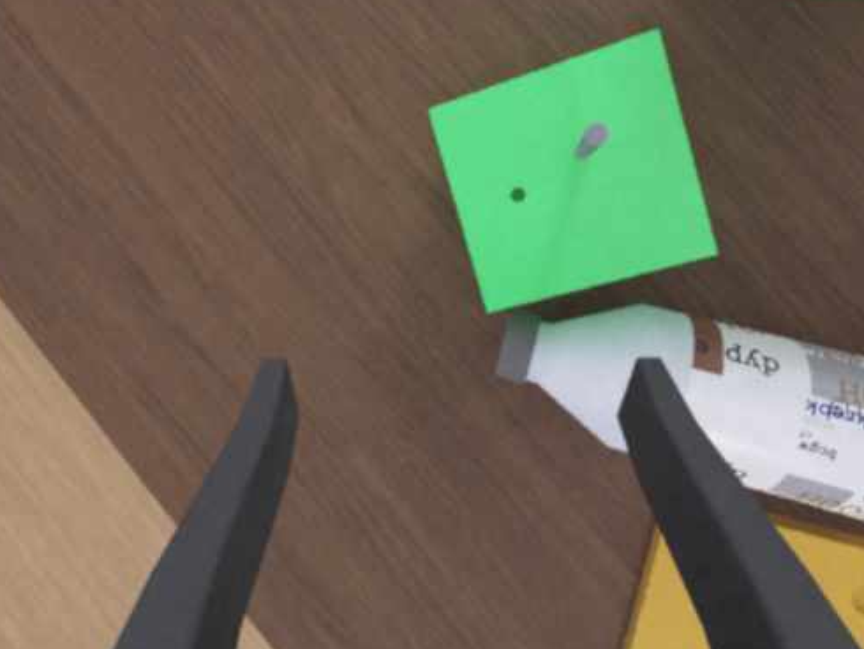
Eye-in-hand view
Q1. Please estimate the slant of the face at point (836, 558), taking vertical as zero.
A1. roughly 90 degrees

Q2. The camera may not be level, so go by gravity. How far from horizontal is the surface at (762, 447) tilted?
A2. roughly 10 degrees

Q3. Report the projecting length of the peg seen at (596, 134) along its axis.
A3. roughly 67 mm

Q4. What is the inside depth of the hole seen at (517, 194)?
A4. roughly 8 mm

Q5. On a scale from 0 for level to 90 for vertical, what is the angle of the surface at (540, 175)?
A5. roughly 0 degrees

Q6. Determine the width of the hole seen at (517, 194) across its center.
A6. roughly 6 mm

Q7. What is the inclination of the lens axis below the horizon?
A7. roughly 73 degrees

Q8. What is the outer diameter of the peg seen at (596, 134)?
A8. roughly 6 mm

